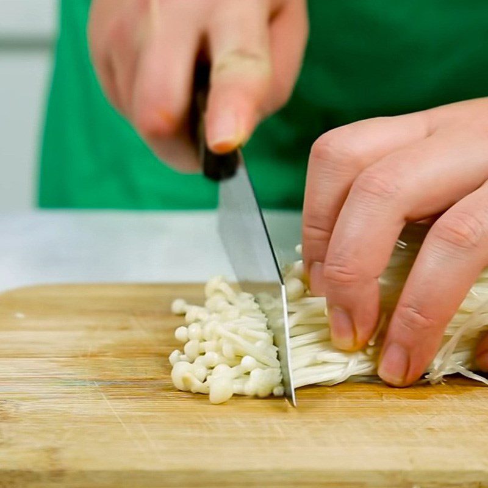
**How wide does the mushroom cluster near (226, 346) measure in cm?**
4.6 cm

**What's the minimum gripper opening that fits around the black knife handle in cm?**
2.1 cm

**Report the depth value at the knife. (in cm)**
49.4 cm

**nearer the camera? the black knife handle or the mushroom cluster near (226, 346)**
the mushroom cluster

